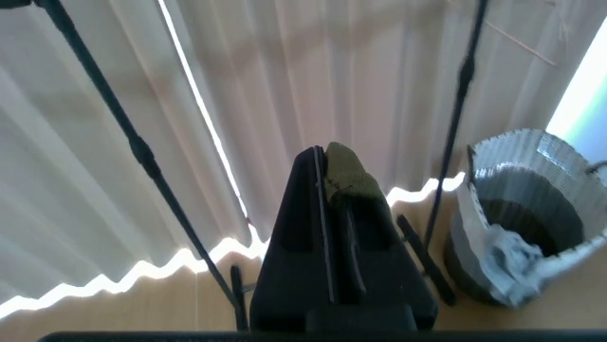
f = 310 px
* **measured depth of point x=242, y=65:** 84.5 centimeters.
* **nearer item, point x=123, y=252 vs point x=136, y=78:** Point x=136, y=78.
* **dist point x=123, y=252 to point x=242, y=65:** 93.3 centimeters.
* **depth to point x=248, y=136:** 101.4 centimeters.
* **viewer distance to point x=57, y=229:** 105.6 centimeters.
